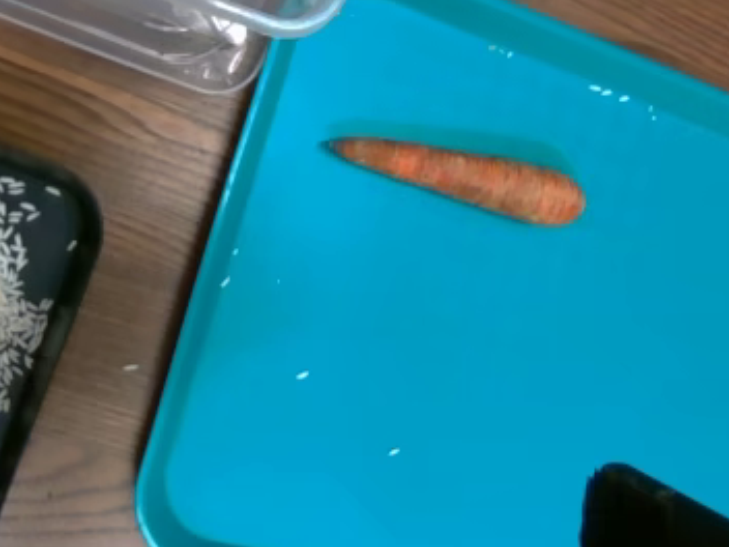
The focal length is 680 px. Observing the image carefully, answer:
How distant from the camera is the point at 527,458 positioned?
0.377 meters

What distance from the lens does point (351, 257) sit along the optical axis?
32.5 centimetres

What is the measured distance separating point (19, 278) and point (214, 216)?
0.293 ft

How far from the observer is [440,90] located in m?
0.327

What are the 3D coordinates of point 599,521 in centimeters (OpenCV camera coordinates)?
(3.2, 3.4, 9.9)

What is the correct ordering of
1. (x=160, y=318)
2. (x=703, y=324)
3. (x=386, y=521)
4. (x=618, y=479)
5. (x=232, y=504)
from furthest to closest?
(x=703, y=324) → (x=386, y=521) → (x=232, y=504) → (x=160, y=318) → (x=618, y=479)

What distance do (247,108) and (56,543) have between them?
0.725 ft

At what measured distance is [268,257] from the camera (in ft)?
1.018

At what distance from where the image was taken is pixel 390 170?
0.310m

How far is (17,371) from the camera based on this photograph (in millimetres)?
278

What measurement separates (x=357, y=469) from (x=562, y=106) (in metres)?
0.208

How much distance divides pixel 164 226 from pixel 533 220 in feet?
0.570

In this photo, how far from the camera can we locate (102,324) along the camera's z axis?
292 millimetres

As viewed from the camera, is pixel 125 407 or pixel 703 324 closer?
pixel 125 407

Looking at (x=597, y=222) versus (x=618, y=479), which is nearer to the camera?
(x=618, y=479)

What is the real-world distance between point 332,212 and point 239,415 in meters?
0.106

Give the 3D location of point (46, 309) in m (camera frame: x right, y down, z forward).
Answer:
(-0.139, 0.016, 0.278)

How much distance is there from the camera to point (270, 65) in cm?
28.4

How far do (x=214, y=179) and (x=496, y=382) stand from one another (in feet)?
0.586

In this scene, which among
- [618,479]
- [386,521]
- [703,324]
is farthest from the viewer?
[703,324]

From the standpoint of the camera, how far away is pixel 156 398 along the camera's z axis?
30.6cm

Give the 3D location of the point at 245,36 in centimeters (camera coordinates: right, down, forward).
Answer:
(-5.2, -10.3, 28.4)
